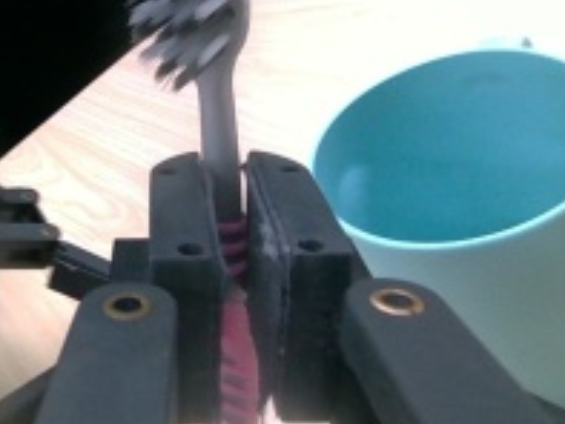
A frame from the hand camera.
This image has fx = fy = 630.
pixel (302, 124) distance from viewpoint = 41 cm
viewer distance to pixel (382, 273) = 19 cm
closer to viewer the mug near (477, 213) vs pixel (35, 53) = The mug near (477, 213)
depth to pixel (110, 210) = 42 cm
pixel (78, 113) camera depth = 55 cm
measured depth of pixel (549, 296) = 18 cm
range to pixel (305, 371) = 9 cm
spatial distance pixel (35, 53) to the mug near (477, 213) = 111 cm
